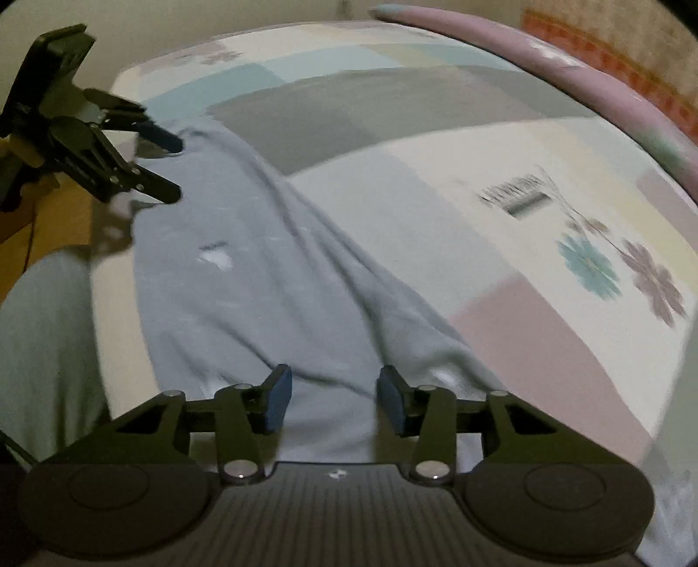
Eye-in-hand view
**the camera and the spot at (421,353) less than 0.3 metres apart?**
Yes.

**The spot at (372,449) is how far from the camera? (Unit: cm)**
Approximately 14.1 centimetres.

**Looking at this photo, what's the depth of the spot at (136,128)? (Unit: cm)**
Approximately 24.5 centimetres.

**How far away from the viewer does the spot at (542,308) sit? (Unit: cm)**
Approximately 19.4 centimetres.

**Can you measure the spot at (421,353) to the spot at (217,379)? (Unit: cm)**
Approximately 10.6 centimetres.

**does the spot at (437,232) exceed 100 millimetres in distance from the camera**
Yes.

